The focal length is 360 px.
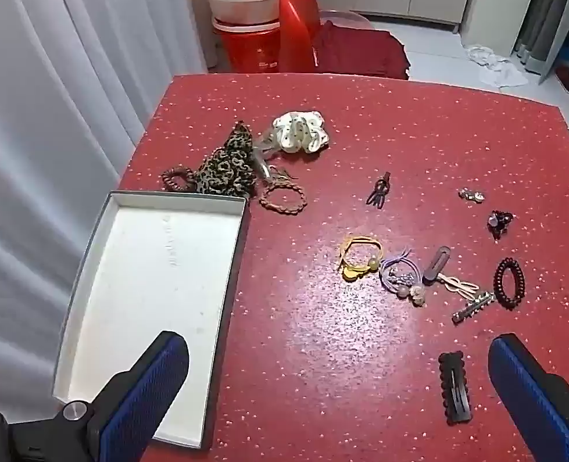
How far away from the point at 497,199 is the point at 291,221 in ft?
0.95

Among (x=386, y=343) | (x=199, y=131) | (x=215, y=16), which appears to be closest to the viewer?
(x=386, y=343)

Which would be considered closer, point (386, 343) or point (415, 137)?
point (386, 343)

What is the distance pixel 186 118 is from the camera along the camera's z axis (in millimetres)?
575

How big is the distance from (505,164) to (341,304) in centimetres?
33.4

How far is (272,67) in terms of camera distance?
1316 mm

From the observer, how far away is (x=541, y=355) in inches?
12.83

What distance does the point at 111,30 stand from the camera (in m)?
0.64

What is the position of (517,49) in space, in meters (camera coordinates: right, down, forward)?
(1.216, -0.996, 1.449)

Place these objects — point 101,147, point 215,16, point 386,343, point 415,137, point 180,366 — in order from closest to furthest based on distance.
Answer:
point 180,366 < point 386,343 < point 415,137 < point 101,147 < point 215,16

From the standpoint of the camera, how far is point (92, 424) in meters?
0.07

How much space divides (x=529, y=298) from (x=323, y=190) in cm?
30.3

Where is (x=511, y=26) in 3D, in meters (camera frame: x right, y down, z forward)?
(1.094, -1.043, 1.312)

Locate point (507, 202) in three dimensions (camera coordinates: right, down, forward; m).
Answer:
(0.309, -0.041, 0.431)

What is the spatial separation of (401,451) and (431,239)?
0.26m

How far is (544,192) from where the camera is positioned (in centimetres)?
43.3

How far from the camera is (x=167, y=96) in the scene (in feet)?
2.02

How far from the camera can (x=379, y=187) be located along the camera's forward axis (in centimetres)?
46.2

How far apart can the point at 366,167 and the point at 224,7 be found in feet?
3.16

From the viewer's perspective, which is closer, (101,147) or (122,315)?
(122,315)

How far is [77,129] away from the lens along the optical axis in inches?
23.56

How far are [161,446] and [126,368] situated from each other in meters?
0.10

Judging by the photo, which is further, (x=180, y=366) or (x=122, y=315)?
(x=122, y=315)
